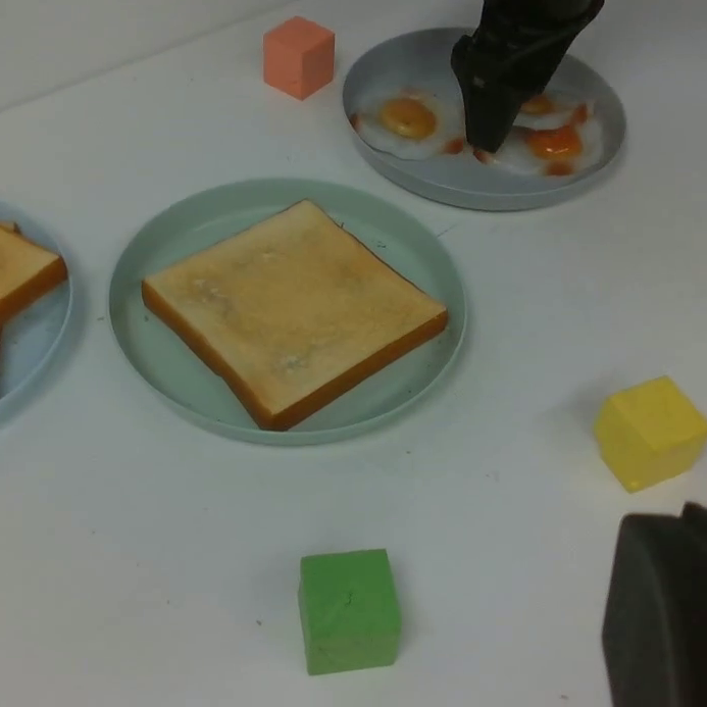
(1) Set the gripper width for the green cube at (348, 610): how wide is it?
Solution: 3.7 centimeters
(2) gripper aperture needed for the yellow cube at (650, 432)?
Solution: 4.7 centimeters
